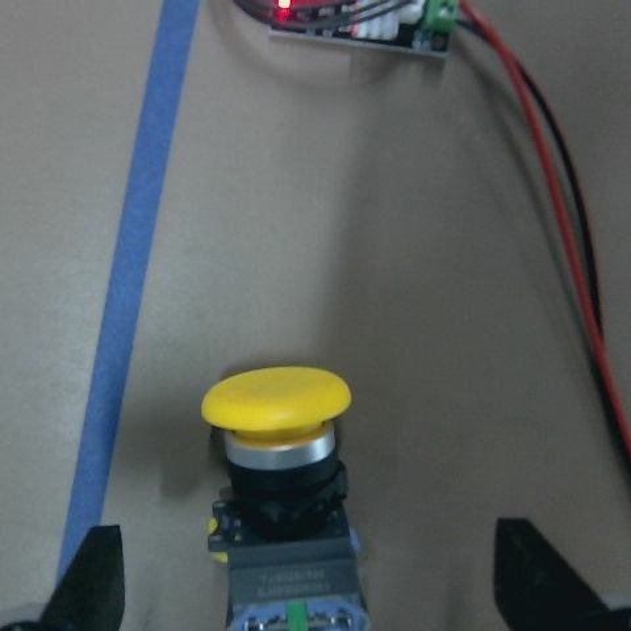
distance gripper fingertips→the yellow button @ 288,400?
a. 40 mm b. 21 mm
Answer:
a
